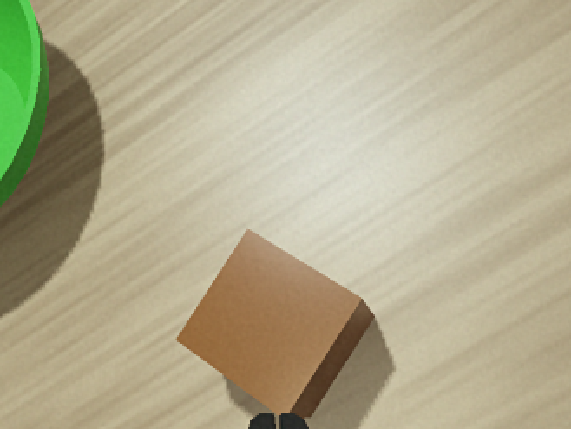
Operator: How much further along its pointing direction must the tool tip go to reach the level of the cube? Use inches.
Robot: 1.7 inches.
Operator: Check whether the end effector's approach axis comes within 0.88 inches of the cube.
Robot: Yes.
